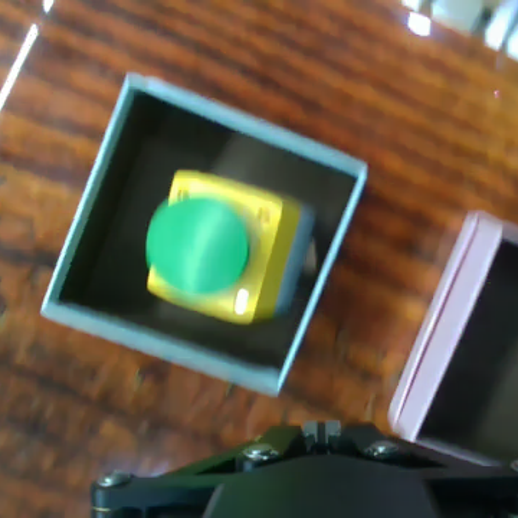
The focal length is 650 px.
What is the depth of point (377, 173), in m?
0.44
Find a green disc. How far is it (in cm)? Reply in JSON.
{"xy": [196, 232], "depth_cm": 33.6}
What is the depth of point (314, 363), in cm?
45.1
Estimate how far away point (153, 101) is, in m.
0.41
